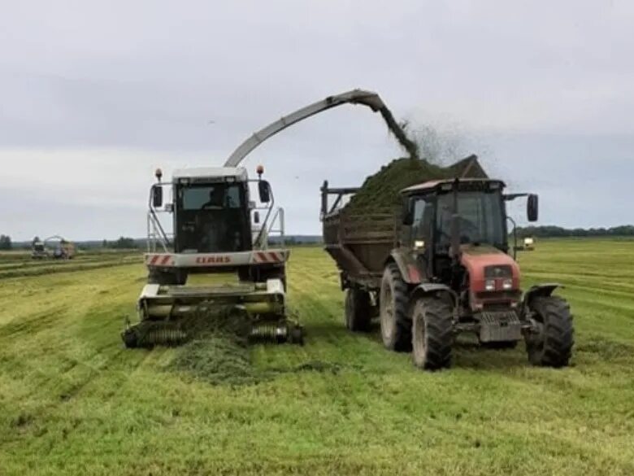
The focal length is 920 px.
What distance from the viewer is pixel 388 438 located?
7485 millimetres

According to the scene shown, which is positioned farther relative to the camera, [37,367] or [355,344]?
[355,344]

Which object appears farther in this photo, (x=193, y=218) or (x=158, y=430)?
(x=193, y=218)

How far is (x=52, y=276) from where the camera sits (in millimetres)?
41284

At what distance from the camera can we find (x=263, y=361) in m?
12.1

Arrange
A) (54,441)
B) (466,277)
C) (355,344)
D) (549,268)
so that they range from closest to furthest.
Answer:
(54,441) → (466,277) → (355,344) → (549,268)

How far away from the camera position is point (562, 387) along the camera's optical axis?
966 centimetres

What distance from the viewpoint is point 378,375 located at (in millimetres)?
10643

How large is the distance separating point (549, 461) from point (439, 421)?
1.53m

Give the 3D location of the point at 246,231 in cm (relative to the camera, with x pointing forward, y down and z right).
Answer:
(1627, -12, -124)

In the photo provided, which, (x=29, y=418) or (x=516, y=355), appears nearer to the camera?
(x=29, y=418)

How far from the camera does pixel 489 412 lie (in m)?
8.42

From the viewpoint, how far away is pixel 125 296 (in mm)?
24939

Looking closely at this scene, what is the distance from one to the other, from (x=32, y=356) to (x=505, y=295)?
21.6 ft

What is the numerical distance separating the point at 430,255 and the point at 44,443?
601 cm

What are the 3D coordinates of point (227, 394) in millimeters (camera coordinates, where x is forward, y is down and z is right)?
(9579, 1627, -936)

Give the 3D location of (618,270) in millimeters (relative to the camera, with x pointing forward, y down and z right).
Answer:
(34588, 1236, 11481)

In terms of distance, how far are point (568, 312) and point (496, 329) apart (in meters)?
0.93

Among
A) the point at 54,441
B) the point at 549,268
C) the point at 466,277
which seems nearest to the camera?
the point at 54,441

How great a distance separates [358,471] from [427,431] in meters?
1.30

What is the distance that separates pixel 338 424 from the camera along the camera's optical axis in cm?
802

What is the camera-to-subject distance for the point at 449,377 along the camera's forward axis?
1041 centimetres

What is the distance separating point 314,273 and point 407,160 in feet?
64.4
